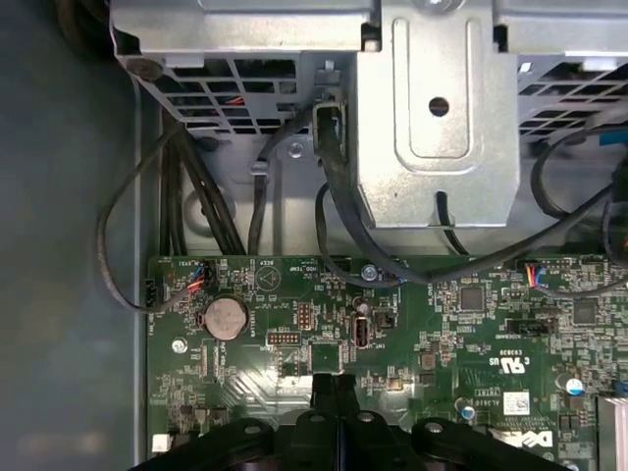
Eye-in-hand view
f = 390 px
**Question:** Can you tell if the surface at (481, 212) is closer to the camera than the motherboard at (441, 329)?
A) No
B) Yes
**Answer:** B

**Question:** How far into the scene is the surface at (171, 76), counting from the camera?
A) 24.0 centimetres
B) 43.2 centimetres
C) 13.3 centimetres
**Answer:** C

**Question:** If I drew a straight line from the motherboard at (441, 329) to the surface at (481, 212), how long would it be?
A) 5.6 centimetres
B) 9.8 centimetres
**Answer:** B

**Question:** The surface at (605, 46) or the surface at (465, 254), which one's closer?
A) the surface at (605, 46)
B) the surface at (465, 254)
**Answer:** A

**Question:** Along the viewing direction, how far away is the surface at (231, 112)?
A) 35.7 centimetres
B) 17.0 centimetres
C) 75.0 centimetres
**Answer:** B

